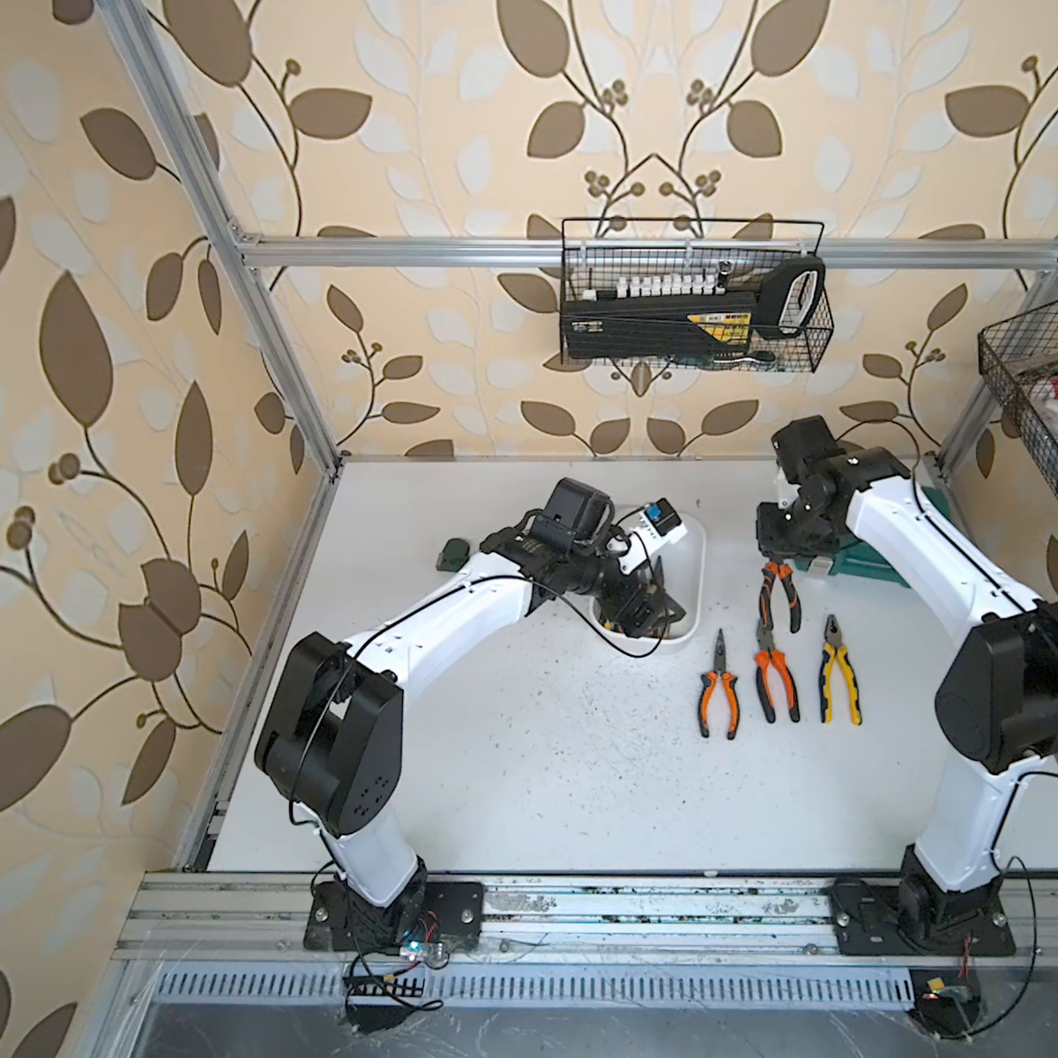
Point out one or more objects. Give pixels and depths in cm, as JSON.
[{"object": "orange long nose pliers", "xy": [710, 678], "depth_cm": 93.7}, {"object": "orange combination pliers", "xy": [767, 654], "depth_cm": 96.2}, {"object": "front aluminium rail", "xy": [188, 922], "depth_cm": 76.4}, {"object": "aluminium frame post", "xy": [134, 30], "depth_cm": 72.6}, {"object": "black yellow tool in basket", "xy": [737, 311], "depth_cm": 82.5}]
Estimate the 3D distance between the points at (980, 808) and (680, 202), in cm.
79.8
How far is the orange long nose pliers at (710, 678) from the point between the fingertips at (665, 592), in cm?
18.3
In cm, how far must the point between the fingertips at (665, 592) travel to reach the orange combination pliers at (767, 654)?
23.0
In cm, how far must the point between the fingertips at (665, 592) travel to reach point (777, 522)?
16.7
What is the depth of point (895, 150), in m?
0.846
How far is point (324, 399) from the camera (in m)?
1.165
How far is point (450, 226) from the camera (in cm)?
92.9
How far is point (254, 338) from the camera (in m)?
1.029
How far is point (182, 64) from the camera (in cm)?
77.7
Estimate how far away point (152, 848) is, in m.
0.814
